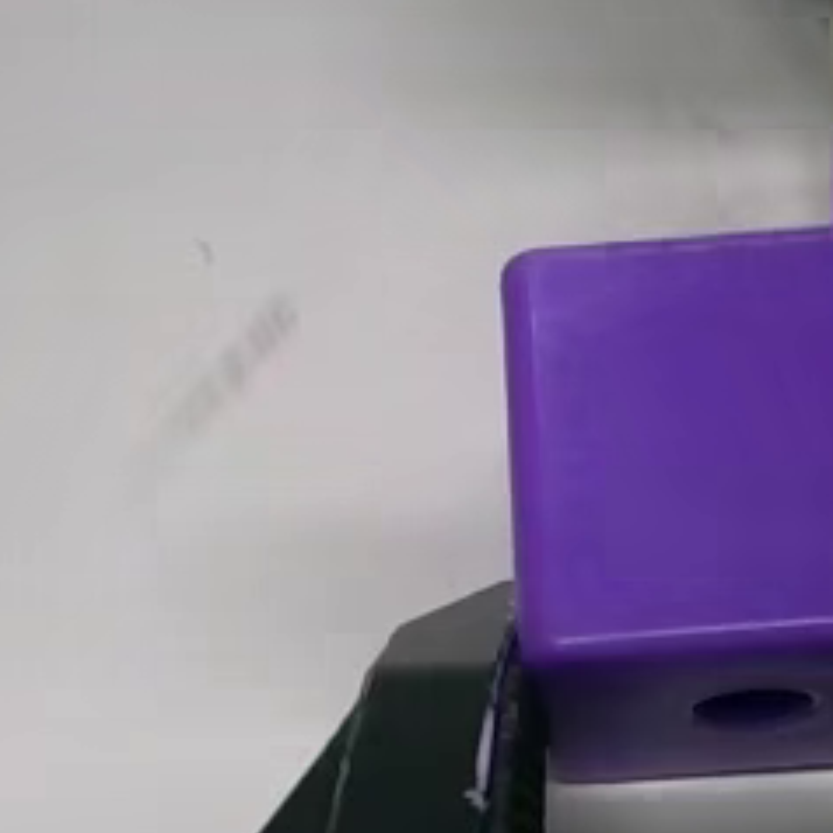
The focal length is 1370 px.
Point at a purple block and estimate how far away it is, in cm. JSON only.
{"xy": [740, 491], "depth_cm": 8.1}
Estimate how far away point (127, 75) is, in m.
0.129
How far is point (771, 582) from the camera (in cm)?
7.8
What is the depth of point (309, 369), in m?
0.117
